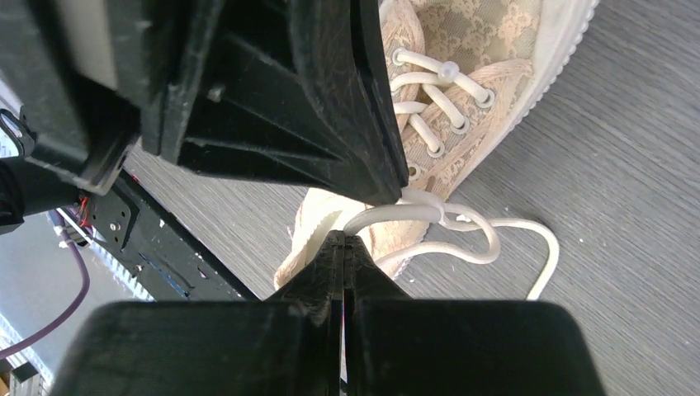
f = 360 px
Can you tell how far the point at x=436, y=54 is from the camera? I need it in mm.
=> Approximately 185 millimeters.
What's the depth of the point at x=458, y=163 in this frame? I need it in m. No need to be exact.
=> Approximately 0.18 meters.
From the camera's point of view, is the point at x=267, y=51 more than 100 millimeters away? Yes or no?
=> No.
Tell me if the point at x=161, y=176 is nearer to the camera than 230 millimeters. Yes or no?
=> No.
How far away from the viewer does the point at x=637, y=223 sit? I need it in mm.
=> Approximately 196 millimeters.
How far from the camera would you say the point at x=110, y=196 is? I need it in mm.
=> Approximately 385 millimeters.
